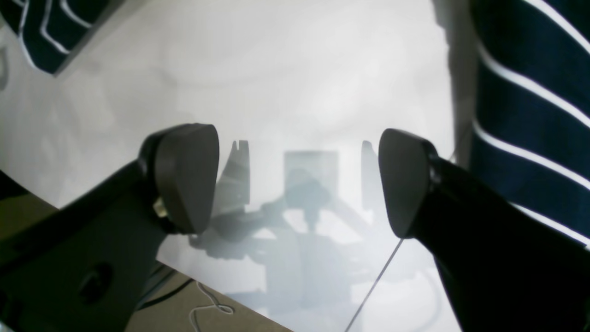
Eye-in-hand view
Judging by eye, the surface at (336, 73) is 0.153 meters from the camera.
The camera is separated from the surface at (43, 47) by 0.188 meters.
Comparing the surface at (60, 163) with the surface at (310, 212), the nearer to the camera is the surface at (310, 212).
Between the surface at (560, 212) and the surface at (373, 301), the one closer to the camera is the surface at (560, 212).
